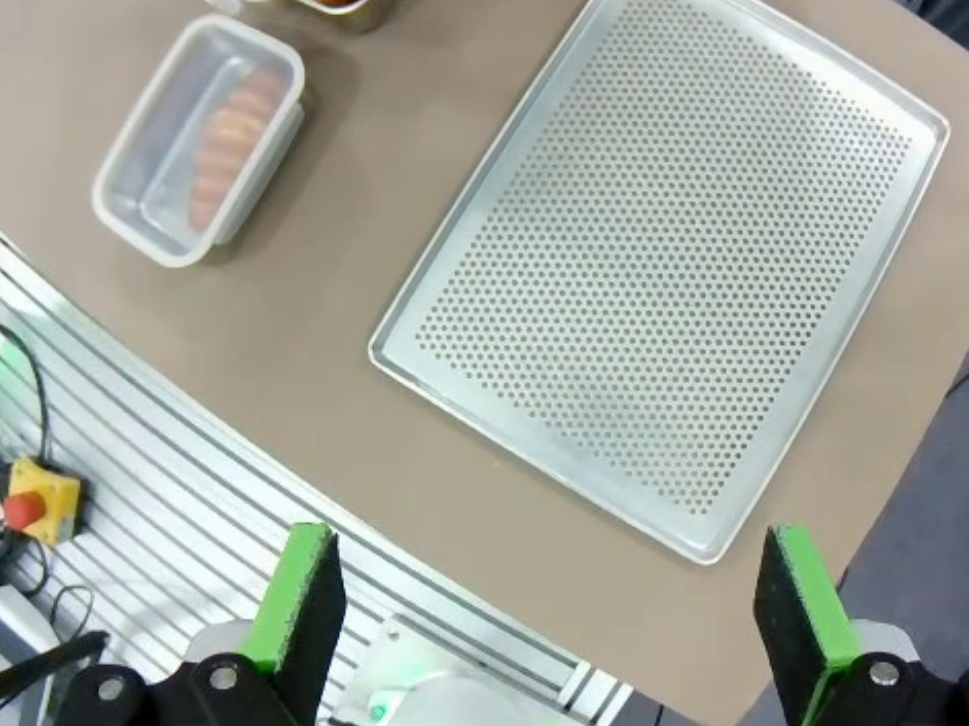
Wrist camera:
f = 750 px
Q: Determine the physical width of the perforated metal tray at (x=636, y=297). I need it in cm.
A: About 30.8 centimeters.
Q: Looking at this photo, what's the depth of the perforated metal tray at (x=636, y=297)? I need it in cm.
A: The depth is 55.1 centimeters.
